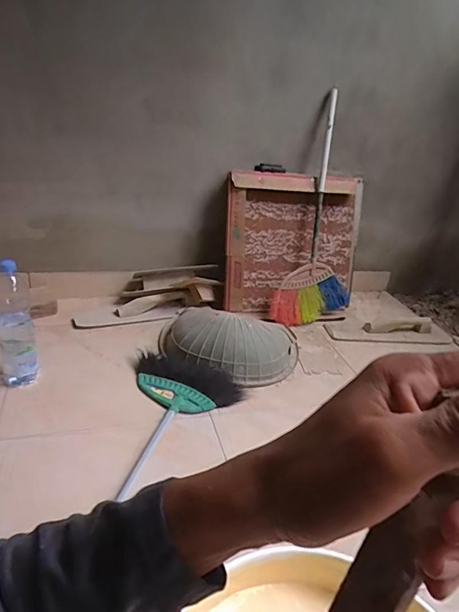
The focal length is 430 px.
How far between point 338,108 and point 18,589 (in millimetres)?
1775

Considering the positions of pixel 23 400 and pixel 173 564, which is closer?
pixel 173 564

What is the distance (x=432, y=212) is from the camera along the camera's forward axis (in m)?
2.053

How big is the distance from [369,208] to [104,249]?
1289 mm

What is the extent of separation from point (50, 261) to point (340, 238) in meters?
1.072

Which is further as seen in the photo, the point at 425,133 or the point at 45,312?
the point at 425,133

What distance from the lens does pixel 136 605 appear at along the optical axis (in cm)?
21.9

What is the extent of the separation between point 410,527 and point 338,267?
5.113 feet

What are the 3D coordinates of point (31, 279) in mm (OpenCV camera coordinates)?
(-688, -90, 1510)

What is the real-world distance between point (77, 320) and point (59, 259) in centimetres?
25.6

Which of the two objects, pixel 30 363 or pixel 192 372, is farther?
pixel 192 372

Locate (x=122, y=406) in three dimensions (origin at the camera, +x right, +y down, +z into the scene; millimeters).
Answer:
(-270, 256, 1101)

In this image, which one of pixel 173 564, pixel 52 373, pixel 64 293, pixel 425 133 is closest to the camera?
pixel 173 564

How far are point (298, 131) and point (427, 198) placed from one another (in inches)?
31.42

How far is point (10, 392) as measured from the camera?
1.106 m

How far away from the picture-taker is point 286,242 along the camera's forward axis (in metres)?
1.620

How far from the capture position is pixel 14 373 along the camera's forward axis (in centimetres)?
111.8

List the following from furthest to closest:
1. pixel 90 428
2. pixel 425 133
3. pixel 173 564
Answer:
pixel 425 133 → pixel 90 428 → pixel 173 564

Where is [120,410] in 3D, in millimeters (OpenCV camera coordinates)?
(-274, 263, 1096)

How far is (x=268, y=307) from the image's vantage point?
62.77 inches

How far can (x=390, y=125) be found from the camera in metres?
1.884

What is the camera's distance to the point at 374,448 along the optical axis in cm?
16.1

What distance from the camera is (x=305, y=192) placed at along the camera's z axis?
1603 millimetres
